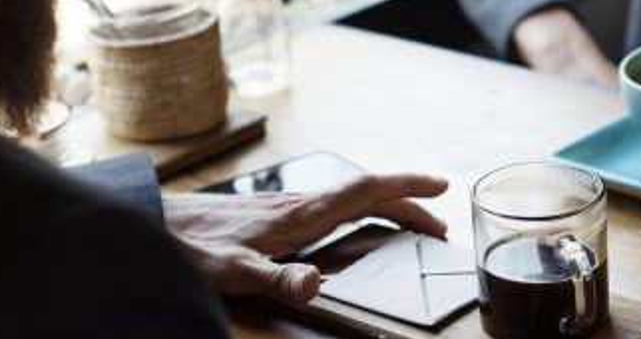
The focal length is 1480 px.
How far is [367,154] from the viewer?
1.50 metres

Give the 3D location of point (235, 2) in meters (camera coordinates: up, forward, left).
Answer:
(0.19, 1.75, 0.10)

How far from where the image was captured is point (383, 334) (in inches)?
44.7

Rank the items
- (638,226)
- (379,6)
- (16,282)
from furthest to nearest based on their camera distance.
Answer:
(379,6), (638,226), (16,282)

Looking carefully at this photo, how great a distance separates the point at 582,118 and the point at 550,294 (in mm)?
485

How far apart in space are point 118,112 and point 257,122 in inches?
5.6

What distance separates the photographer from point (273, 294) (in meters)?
1.19

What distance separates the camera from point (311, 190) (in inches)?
53.7

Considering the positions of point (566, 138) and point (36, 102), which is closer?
point (36, 102)

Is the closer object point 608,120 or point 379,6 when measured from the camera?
point 608,120

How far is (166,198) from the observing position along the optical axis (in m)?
1.38

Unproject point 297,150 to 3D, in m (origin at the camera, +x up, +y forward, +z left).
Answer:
(0.02, 1.53, 0.02)

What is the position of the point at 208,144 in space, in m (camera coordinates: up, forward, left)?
(0.03, 1.53, 0.11)

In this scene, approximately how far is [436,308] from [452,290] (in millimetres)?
32

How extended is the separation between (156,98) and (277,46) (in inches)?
9.9

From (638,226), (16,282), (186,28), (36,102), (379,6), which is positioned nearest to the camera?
(16,282)

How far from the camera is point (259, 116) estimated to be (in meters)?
1.58

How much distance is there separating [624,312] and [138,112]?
616 millimetres

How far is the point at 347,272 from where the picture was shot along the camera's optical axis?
4.02ft

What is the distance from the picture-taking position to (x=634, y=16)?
6.72 ft

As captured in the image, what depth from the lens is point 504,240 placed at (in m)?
1.11

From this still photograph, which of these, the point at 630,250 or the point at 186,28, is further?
the point at 186,28

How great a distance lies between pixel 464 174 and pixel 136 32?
0.37 m
